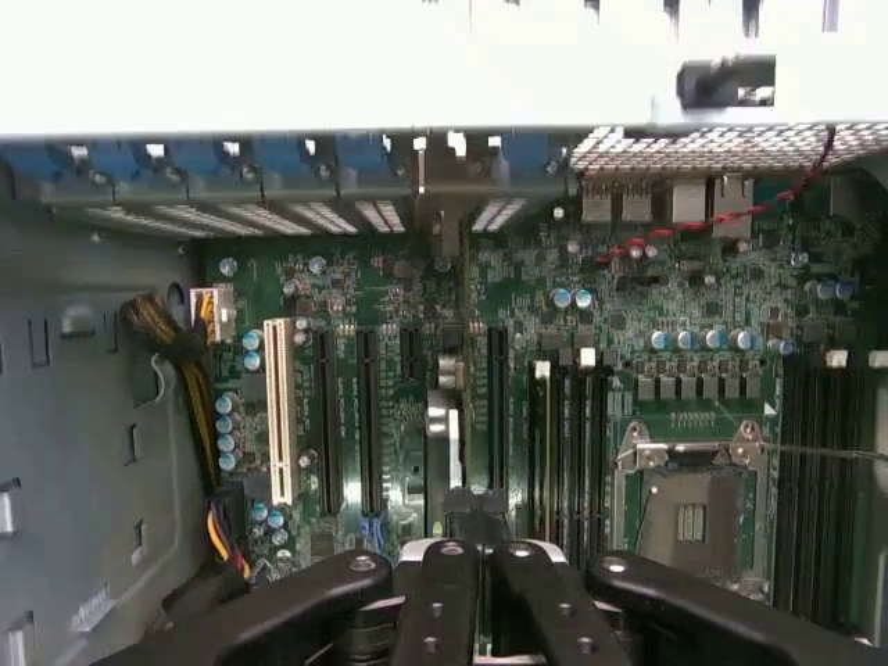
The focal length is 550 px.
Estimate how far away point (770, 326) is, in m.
0.26
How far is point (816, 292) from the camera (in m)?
0.26
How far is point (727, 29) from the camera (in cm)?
26.9
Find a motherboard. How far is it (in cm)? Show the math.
Position in the image: (627, 339)
Endpoints: (218, 412), (782, 388)
Apparent size = sqrt((782 - 218)^2 + (412 - 388)^2) = 565 px
Physical size ≈ 27.1 cm
Distance from the camera = focal length * physical size / apparent size = 550 * 27.1 / 565 = 26.4 cm
